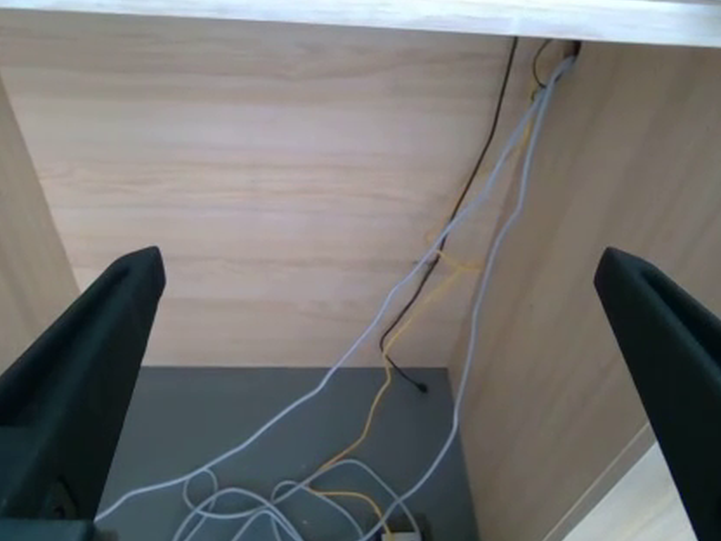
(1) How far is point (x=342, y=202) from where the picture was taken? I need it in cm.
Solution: 85.9 centimeters.
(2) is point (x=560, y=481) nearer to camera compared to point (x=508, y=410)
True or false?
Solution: True.
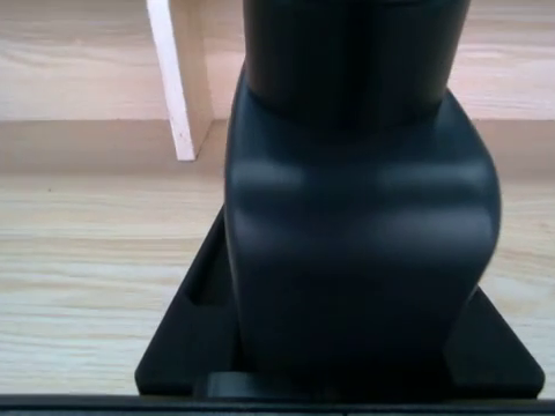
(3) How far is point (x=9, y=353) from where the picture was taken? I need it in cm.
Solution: 20.2 centimeters.
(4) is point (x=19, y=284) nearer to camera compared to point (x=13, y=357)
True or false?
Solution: False.
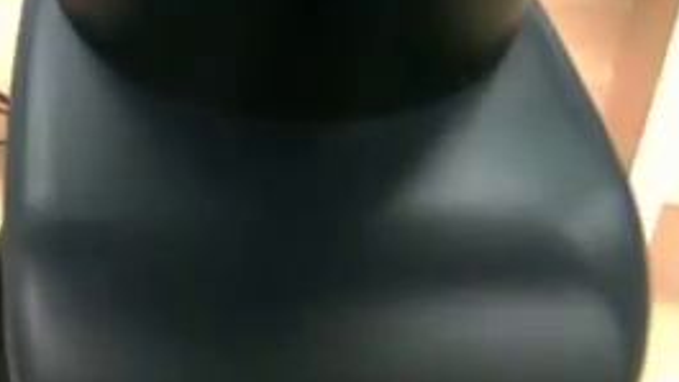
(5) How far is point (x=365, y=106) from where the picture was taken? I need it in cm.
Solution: 5.7 centimeters.
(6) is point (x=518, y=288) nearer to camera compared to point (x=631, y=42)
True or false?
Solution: True.
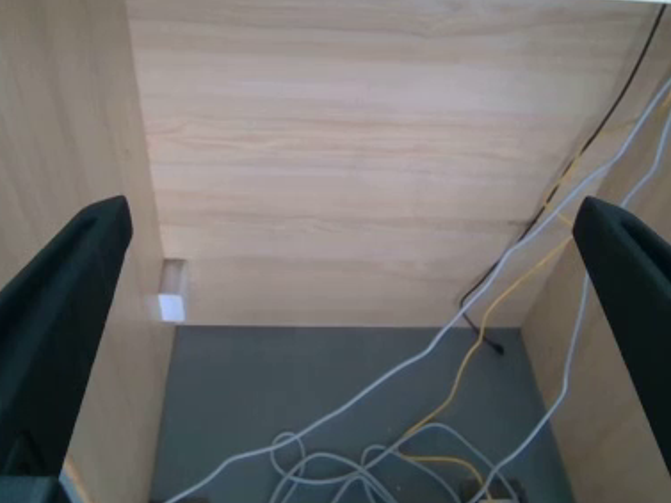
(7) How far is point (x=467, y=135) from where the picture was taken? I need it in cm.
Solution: 82.6 centimeters.
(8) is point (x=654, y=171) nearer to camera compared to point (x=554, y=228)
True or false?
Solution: True.
